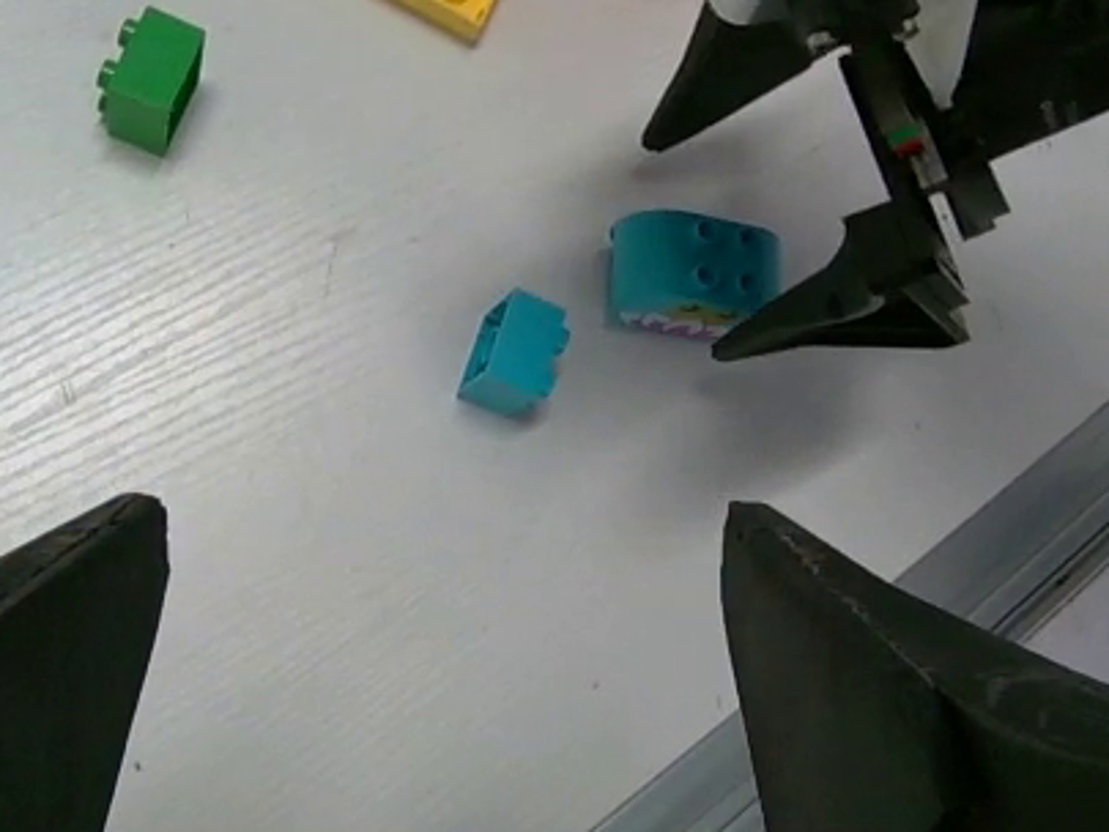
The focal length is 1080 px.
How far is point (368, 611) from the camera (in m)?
0.339
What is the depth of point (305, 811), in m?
0.320
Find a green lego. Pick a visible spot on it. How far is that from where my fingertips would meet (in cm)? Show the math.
Where the fingertips would meet: at (439, 520), depth ≈ 14.9 cm
Green lego: at (149, 86), depth ≈ 32.3 cm
Ahead = object depth - fingertip depth = 32.3 - 14.9 = 17.4 cm
Right of the fingertips ≈ -9.4 cm
Down from the fingertips ≈ -11.1 cm
Distance = sqrt(ahead^2 + right^2 + down^2) = sqrt(17.4^2 + (-9.4)^2 + (-11.1)^2) = 22.7 cm
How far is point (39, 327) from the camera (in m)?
0.327
